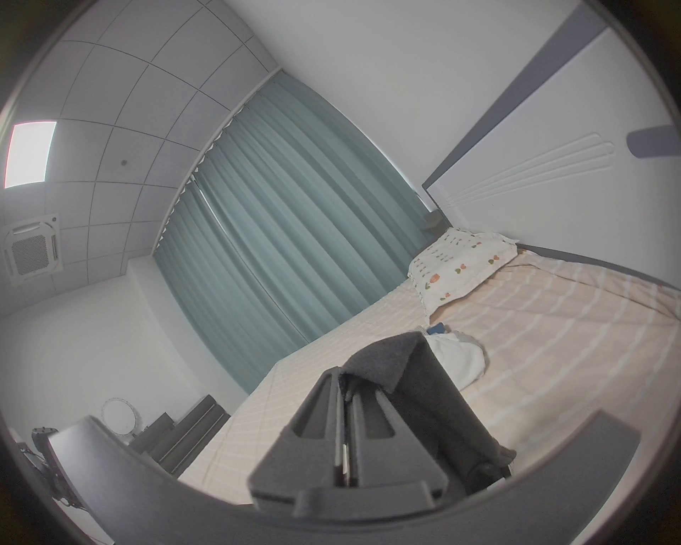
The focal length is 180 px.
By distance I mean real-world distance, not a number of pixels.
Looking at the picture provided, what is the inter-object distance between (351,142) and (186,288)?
2794 millimetres

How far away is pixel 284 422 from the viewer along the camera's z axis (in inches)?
25.28

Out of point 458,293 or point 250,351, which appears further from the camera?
point 250,351

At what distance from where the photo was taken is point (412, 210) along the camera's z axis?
4.709 ft

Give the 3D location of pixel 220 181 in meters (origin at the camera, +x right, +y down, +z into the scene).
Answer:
(-1.350, -1.033, 1.705)

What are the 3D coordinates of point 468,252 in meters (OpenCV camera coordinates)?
(0.500, -0.079, 0.624)

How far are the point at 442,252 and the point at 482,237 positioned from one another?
0.256 meters

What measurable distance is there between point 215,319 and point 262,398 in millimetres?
1588

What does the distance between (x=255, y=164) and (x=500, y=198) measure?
6.493 feet

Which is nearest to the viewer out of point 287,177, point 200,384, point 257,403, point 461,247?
point 461,247

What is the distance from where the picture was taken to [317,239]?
1628 millimetres

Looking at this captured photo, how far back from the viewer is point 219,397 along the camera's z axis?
198.9 centimetres

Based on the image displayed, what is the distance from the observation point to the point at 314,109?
4.495 ft

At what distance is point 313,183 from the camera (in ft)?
5.029

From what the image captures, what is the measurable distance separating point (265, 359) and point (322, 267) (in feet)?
4.698

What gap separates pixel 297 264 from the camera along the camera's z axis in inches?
67.59

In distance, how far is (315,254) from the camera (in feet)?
5.453

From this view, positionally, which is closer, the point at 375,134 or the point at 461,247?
the point at 461,247

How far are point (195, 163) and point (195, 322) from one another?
220.0 centimetres

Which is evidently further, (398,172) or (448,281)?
(398,172)

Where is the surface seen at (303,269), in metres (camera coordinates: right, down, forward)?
(-0.345, -0.033, 1.716)

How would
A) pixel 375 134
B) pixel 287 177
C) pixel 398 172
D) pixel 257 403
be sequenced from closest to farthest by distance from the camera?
pixel 257 403
pixel 375 134
pixel 398 172
pixel 287 177

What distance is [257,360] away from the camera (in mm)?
2118
